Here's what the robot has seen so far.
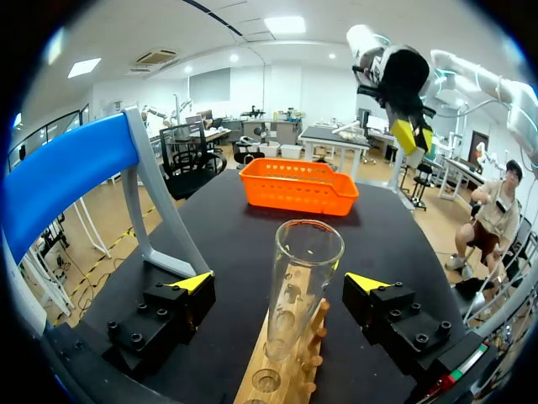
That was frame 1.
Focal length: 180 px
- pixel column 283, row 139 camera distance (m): 3.58
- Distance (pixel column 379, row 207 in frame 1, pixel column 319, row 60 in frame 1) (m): 4.96
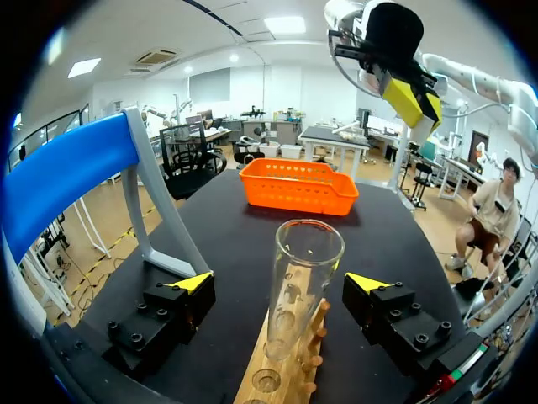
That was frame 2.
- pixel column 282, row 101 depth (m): 4.37
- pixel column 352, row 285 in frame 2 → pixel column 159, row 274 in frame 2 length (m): 0.32
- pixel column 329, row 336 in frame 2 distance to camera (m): 0.19
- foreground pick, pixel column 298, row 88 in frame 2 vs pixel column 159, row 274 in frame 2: pixel column 159, row 274 in frame 2
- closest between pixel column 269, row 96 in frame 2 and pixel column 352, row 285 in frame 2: pixel column 352, row 285 in frame 2
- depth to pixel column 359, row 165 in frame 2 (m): 3.40
